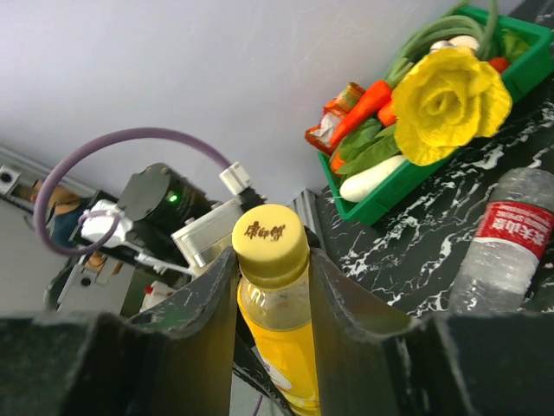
**What's the actual width across the yellow cap in metres? Answer in a sentence.**
The yellow cap is approximately 0.028 metres in width.

**How far does the camera sit from the yellow cap in metres? Answer in a sentence.**
The range from the camera to the yellow cap is 0.135 metres.

